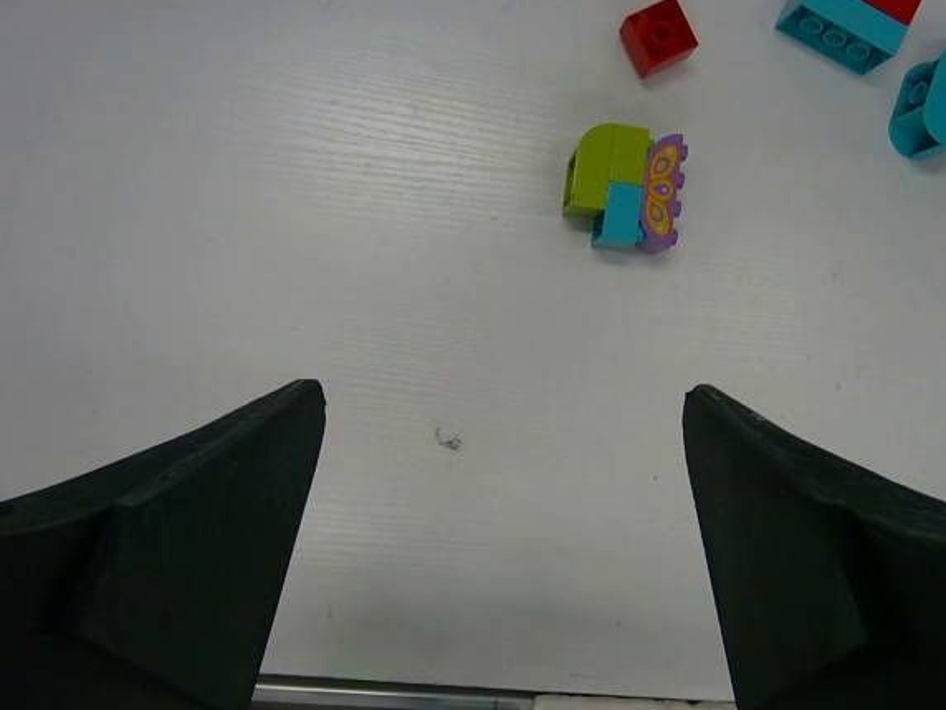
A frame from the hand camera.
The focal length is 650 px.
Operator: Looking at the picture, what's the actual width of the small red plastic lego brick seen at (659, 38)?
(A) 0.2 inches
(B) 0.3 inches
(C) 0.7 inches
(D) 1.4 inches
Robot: D
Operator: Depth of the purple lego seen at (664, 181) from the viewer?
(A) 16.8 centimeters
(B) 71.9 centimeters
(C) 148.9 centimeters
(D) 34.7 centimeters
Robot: D
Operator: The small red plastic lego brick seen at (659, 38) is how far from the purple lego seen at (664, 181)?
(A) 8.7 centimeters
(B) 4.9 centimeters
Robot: A
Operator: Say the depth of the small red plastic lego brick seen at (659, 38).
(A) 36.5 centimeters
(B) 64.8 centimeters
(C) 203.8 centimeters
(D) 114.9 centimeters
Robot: A
